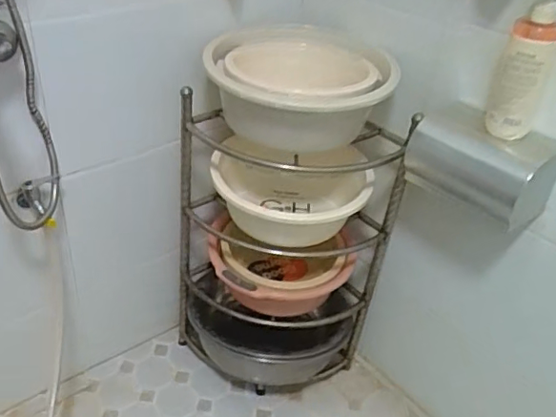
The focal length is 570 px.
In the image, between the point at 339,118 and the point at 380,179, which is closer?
the point at 339,118

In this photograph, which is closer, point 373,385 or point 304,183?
point 304,183

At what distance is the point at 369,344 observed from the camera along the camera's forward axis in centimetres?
147.6

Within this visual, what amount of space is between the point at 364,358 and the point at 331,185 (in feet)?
1.67

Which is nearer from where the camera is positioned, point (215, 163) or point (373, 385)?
point (215, 163)

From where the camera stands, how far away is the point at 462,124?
982 millimetres

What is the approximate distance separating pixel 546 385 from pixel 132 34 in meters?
1.10

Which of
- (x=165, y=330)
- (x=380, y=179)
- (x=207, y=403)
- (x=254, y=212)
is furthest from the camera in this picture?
(x=165, y=330)

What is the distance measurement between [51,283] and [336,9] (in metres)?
0.84

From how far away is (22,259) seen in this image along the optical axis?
108.8 cm

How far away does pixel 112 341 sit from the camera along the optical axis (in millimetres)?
1465

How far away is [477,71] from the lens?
1.01 m

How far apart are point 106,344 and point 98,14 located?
33.41 inches

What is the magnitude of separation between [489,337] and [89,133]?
1.02 meters

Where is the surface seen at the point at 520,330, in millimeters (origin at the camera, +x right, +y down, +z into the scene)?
(487, 249, 1217)

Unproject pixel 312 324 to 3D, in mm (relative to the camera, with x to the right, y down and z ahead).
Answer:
(74, 263, 1298)

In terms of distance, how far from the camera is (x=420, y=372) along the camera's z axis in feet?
4.64

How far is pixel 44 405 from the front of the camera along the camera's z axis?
1293 mm

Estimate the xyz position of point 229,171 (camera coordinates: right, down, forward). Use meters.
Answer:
(-0.106, -0.079, 1.208)

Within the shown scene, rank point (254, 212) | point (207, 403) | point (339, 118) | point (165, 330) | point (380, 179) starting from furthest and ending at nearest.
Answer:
point (165, 330) → point (207, 403) → point (380, 179) → point (254, 212) → point (339, 118)

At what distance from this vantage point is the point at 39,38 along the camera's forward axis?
3.490 ft

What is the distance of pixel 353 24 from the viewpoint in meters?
1.16

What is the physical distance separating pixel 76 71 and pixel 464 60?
0.77 metres
